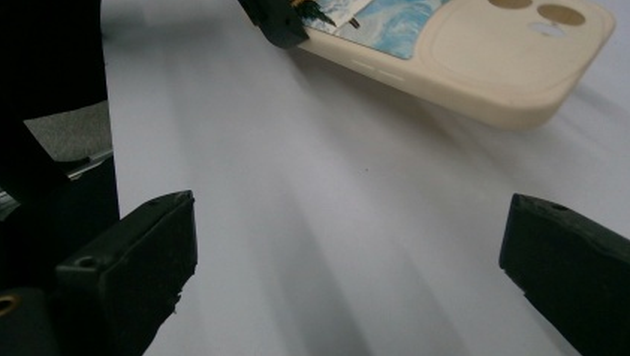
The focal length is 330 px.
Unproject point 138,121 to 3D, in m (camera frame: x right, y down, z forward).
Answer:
(-0.124, -0.039, 0.227)

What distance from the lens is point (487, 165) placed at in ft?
0.521

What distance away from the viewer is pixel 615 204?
13.7cm

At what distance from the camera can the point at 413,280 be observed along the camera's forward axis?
0.136 m

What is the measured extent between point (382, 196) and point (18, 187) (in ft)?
1.532

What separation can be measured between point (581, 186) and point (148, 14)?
369 millimetres

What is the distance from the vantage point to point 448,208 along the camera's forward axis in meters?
0.150

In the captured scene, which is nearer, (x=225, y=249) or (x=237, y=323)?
(x=237, y=323)

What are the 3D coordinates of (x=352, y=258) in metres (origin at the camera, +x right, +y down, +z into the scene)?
(0.017, 0.036, 0.146)

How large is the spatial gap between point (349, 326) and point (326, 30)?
130 mm

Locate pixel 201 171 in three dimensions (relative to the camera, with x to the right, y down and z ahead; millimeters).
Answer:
(-67, -4, 191)

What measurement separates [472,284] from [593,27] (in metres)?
0.108

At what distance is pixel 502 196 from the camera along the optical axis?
14.9 centimetres

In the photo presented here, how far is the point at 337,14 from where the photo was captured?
0.504ft

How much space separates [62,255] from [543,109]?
291 millimetres

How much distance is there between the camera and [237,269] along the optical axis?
15.3 centimetres

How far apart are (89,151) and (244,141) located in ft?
3.374

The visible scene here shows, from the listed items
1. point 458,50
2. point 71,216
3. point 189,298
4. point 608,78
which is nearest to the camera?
point 458,50

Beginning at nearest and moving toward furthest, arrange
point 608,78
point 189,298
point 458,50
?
point 458,50, point 189,298, point 608,78

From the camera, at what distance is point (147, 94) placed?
0.798ft

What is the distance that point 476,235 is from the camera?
141 millimetres

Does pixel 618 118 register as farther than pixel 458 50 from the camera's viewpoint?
Yes
